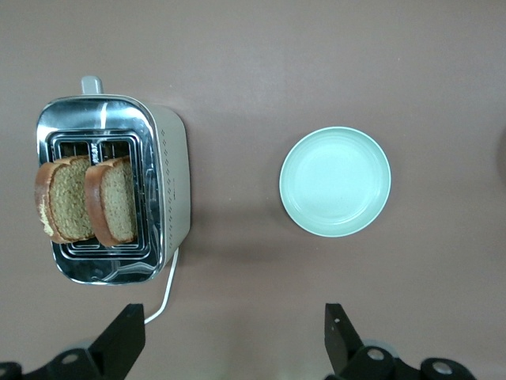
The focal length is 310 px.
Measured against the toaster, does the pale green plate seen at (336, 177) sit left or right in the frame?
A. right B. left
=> A
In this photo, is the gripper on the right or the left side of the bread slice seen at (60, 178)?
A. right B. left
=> A
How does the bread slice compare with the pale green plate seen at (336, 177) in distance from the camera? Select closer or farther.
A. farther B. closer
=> B
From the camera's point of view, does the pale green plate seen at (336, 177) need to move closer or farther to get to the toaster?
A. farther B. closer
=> B
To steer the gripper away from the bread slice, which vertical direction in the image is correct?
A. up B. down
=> B
